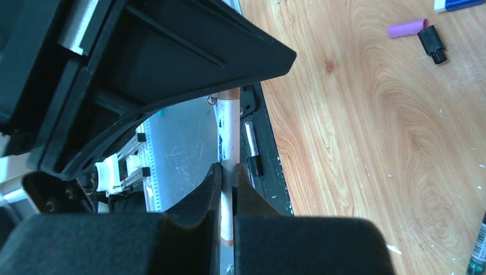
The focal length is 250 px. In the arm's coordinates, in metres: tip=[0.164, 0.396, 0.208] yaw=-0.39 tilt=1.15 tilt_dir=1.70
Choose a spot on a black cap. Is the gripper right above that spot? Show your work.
Black cap: pixel (429, 37)
Spot straight below the gripper: (361, 158)
Offset right in the picture ≈ 0.069 m
Offset up in the picture ≈ 0.111 m
Picture right, in the arm's axes = (cos(yaw), sin(yaw)) = (cos(-0.39), sin(-0.39)) = (0.925, -0.380)
Picture up, in the arm's axes = (-sin(yaw), cos(yaw)) = (0.380, 0.925)
Move = offset right × picture right + offset up × picture up = 0.069 × (0.925, -0.380) + 0.111 × (0.380, 0.925) = (0.106, 0.076) m
New position = tip + move = (0.164, 0.396) + (0.106, 0.076) = (0.270, 0.472) m
Length of the move = √(0.106² + 0.076²) = 0.130 m
Lined up (within 0.02 m)? 0.130 ≥ 0.02, so no
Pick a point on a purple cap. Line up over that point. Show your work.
Purple cap: pixel (407, 28)
Spot straight below the gripper: (361, 158)
Offset right in the picture ≈ 0.052 m
Offset up in the picture ≈ 0.126 m
Picture right, in the arm's axes = (cos(yaw), sin(yaw)) = (cos(-0.39), sin(-0.39)) = (0.925, -0.380)
Picture up, in the arm's axes = (-sin(yaw), cos(yaw)) = (0.380, 0.925)
Move = offset right × picture right + offset up × picture up = 0.052 × (0.925, -0.380) + 0.126 × (0.380, 0.925) = (0.096, 0.097) m
New position = tip + move = (0.164, 0.396) + (0.096, 0.097) = (0.260, 0.493) m
Length of the move = √(0.096² + 0.097²) = 0.136 m
Lined up already (within 0.02 m)? 0.136 ≥ 0.02, so no
